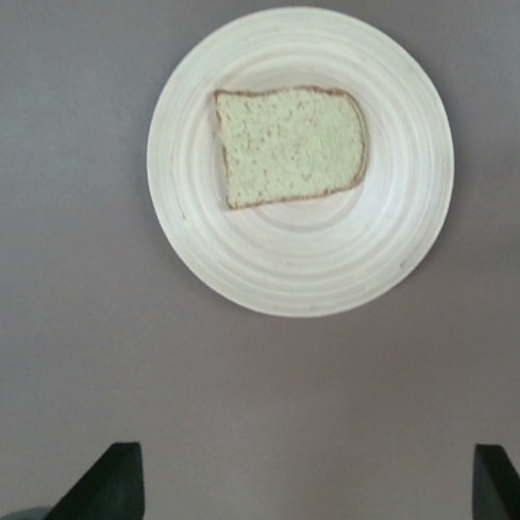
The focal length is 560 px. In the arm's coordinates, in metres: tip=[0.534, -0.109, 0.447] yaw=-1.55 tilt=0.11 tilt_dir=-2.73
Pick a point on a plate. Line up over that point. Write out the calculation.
Plate: at (315, 258)
Where the gripper would land: (316, 246)
Gap right in the image: about -0.001 m
Gap up in the image: about -0.012 m
Image right, in the arm's axes = (cos(yaw), sin(yaw)) = (cos(-1.55), sin(-1.55)) = (0.021, -1.000)
Image up, in the arm's axes = (-sin(yaw), cos(yaw)) = (1.000, 0.021)
Move = gap right * image right + gap up * image up = -0.001 * (0.021, -1.000) + (-0.012) * (1.000, 0.021) = (-0.012, 0.001) m
New position = tip + move = (0.534, -0.109) + (-0.012, 0.001) = (0.522, -0.108) m
Distance to move = sqrt((-0.012)^2 + 0.001^2) = 0.012 m
Already lined up (within 0.02 m)? 0.012 < 0.02, so yes
